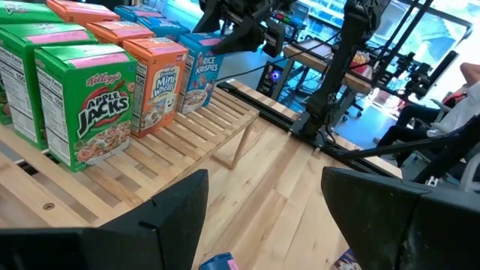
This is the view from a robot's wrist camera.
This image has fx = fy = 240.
Relative to the claw's center line in the wrist camera, how far up or down is the green box at pixel 25,37?
Up: 6.6 cm.

left/right + up/down from the gripper's centerline to the small blue cardboard cereal box at pixel 204,63
Left: 7.1 cm / up: 3.5 cm.

Along the gripper's forward direction, how far do the fingertips have left to the small blue cardboard cereal box at pixel 204,63?
29.8 cm.

Current distance from fingertips to the orange box at pixel 110,32?
27.2 cm.

From the jaws, how far left or right is the green box at pixel 25,37?
Left: 19.8 cm.

Forward gap along the gripper's pointing direction between gripper tips and the green box at pixel 25,37?
12.7 cm.

